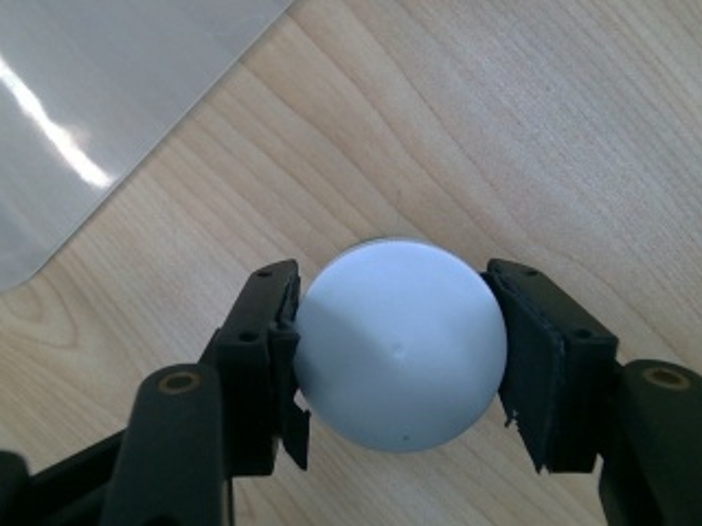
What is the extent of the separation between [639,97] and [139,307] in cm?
15.9

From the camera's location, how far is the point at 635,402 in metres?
0.063

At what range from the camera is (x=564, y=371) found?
0.232 feet

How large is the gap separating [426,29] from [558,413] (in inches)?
4.32

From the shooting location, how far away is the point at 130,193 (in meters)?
0.141

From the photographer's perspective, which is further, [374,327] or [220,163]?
[220,163]

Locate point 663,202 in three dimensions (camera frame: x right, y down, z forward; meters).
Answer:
(0.090, -0.017, 0.137)

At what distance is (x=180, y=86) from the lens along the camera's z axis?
0.454 feet

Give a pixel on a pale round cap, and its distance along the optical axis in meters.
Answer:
(400, 347), 0.086 meters

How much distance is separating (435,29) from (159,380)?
0.118 metres

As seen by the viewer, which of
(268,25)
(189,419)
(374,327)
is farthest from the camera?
(268,25)

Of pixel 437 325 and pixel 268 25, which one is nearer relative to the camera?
pixel 437 325

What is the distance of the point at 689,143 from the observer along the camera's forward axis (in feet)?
0.444

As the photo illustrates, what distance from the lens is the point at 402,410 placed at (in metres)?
0.086

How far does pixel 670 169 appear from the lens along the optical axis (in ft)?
0.446

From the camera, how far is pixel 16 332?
5.74 inches

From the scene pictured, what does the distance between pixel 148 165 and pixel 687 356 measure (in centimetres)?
17.0

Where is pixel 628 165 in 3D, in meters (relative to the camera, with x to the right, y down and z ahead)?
(0.080, -0.028, 0.136)
